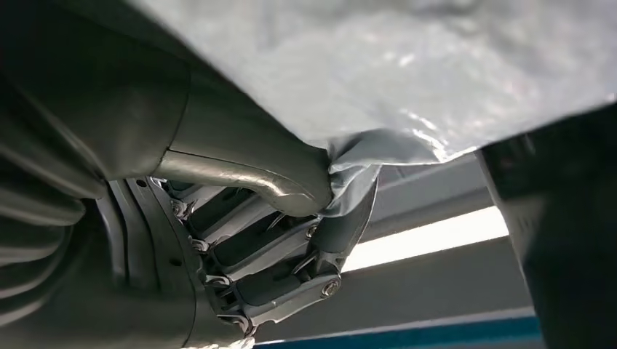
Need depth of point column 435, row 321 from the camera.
45.3 in
